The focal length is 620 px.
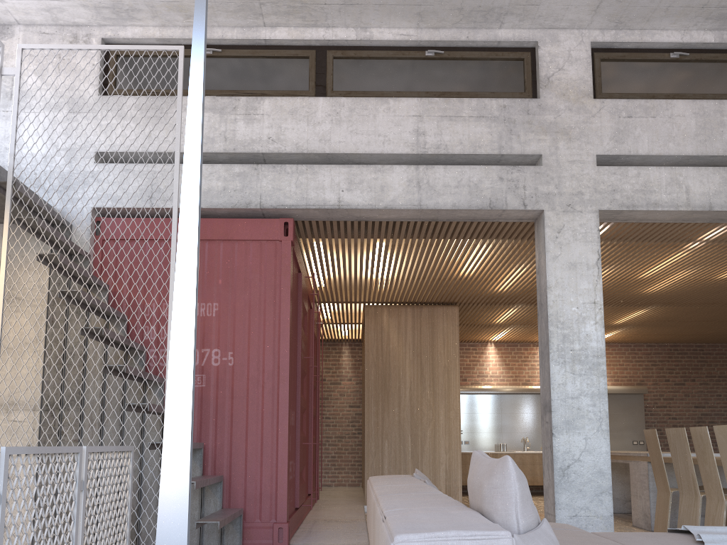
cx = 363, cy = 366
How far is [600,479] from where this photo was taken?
566 centimetres

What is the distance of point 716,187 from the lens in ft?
19.7

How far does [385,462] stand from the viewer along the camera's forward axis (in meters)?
9.51

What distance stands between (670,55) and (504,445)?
26.6 feet

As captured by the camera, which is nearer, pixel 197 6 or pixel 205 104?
pixel 197 6

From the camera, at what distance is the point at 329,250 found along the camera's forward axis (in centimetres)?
722

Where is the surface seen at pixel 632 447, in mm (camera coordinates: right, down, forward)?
(5684, 1713, 13135)

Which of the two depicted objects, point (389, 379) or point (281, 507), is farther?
point (389, 379)

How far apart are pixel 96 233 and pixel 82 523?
3325mm

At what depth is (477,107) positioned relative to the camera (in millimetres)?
6089

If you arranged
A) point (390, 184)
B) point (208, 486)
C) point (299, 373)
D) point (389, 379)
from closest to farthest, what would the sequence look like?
1. point (208, 486)
2. point (390, 184)
3. point (299, 373)
4. point (389, 379)

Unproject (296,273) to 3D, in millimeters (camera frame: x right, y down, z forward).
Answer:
(-732, -1012, 6796)

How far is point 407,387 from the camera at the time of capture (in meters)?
9.67

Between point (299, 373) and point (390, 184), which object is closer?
point (390, 184)

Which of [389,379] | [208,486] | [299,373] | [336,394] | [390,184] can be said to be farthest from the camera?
[336,394]

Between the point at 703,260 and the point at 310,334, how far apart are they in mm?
5156

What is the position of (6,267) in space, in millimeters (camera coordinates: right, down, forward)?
(-2773, -769, 4829)

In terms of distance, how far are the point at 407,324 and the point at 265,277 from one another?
4140 millimetres

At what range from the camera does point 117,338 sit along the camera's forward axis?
16.6 feet

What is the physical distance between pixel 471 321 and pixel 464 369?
245cm

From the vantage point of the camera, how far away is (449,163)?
623 centimetres

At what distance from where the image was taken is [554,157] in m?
6.03

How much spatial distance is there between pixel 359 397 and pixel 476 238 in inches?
280
